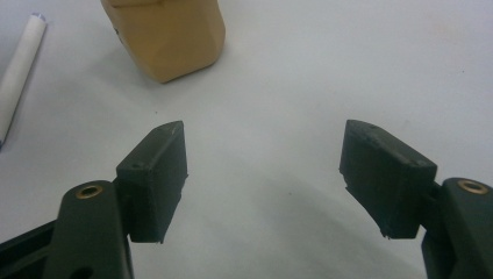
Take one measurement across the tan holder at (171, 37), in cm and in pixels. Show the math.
True size ≈ 6.6 cm
Edge pixels: (121, 41), (223, 41)
Size in the image = 223 − 121 = 102 px
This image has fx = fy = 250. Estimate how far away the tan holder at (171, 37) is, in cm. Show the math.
Distance = focal length × true size ÷ size in the image = 250 × 6.6 ÷ 102 = 16.2 cm
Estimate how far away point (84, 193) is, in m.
0.07
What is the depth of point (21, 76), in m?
0.19
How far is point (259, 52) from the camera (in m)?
0.19
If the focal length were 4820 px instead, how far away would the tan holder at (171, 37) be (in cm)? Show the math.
Distance = focal length × true size ÷ size in the image = 4820 × 6.6 ÷ 102 = 311.9 cm
